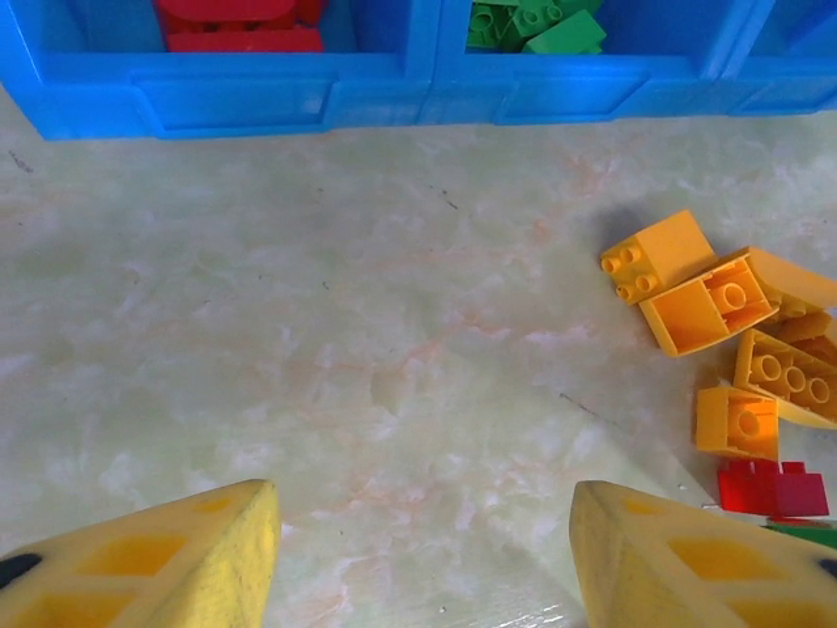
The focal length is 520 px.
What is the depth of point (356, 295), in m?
0.240
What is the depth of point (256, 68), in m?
0.193
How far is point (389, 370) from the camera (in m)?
0.235
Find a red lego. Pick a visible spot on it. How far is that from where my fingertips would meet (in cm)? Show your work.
Where the fingertips would meet: at (424, 474), depth ≈ 9.5 cm
Red lego: at (753, 487), depth ≈ 24.4 cm
Ahead = object depth - fingertip depth = 24.4 - 9.5 = 14.9 cm
Right of the fingertips ≈ 16.0 cm
Down from the fingertips ≈ 5.4 cm
Total distance = √(ahead² + right² + down²) = √(14.9² + 16.0² + 5.4²) = 22.5 cm
